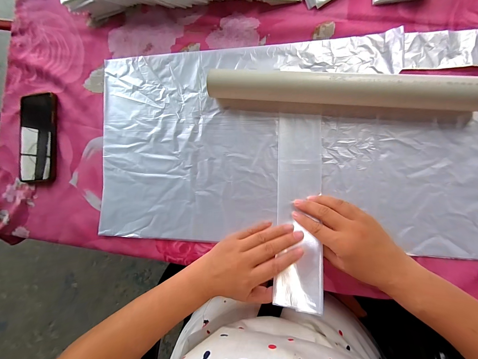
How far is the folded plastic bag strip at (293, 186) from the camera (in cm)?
28.2
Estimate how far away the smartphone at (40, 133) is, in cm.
37.9
